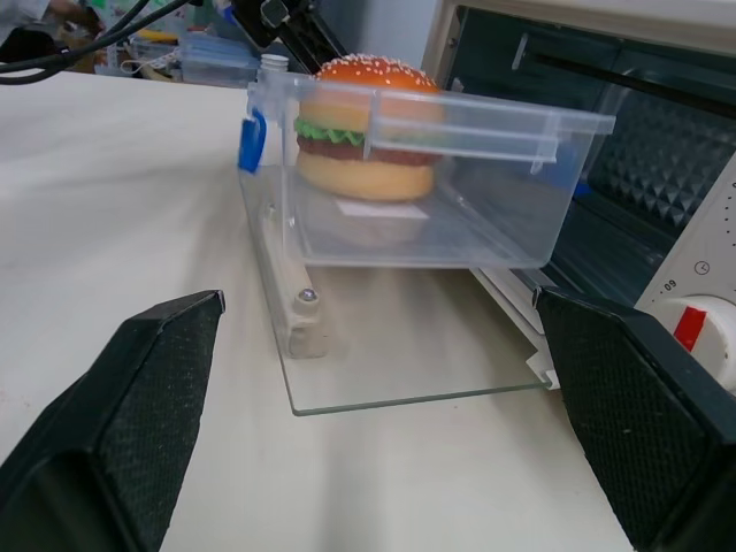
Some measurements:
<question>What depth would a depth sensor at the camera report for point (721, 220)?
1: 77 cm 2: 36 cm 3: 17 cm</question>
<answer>3</answer>
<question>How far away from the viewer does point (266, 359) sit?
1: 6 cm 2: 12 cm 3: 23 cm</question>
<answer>3</answer>
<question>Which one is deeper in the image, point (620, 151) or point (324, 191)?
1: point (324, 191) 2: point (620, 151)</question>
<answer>2</answer>
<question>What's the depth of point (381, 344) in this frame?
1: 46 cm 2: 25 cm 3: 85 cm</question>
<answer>2</answer>
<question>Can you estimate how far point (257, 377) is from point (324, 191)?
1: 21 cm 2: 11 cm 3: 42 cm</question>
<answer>2</answer>
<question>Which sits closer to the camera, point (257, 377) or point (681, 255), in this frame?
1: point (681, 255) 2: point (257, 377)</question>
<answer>1</answer>
